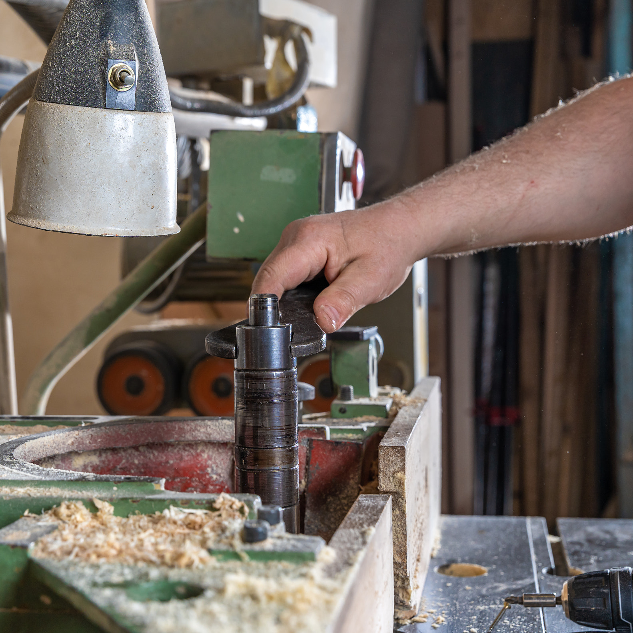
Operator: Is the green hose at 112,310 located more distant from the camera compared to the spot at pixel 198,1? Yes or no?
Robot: No
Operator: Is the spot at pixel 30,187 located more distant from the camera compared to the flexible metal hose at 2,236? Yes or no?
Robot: No
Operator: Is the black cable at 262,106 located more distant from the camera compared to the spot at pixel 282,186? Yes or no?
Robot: Yes
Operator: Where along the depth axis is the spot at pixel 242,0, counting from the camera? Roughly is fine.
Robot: Maybe 142 cm.
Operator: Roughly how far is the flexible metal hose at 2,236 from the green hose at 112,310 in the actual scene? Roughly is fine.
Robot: The distance is about 13 cm.
